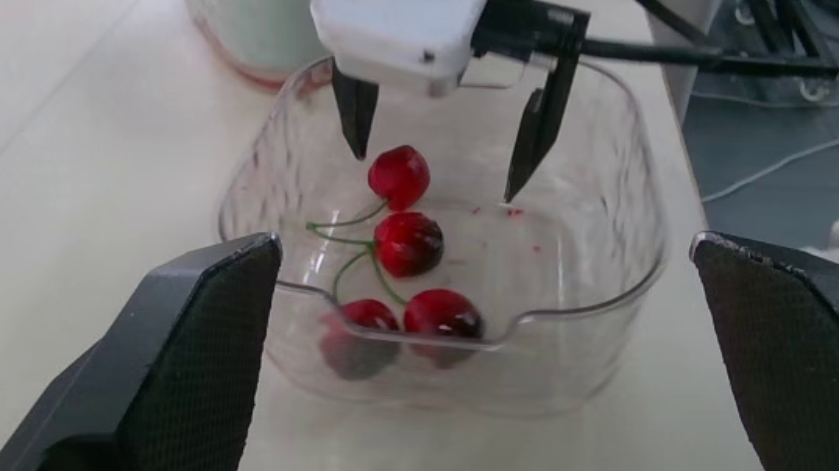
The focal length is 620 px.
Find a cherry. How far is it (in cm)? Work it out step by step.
Location: (396, 175)
Edges: (379, 195), (421, 156)
Size in pixels = sqrt((421 - 379)^2 + (195 - 156)^2) = 57 px
True size: about 2.8 cm
Distance = focal length * true size / size in pixels = 620 * 2.8 / 57 = 30.5 cm
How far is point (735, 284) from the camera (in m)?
0.088
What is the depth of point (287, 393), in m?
0.235
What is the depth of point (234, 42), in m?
0.357
